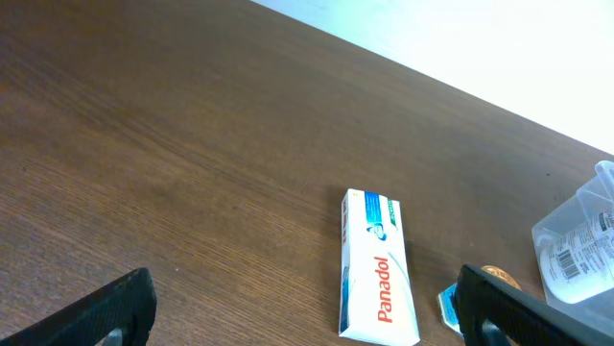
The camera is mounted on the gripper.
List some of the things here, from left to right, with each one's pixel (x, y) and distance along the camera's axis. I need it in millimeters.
white Panadol box: [377, 307], 212 mm
white pill bottle: [578, 266], 271 mm
clear plastic container: [596, 196], 279 mm

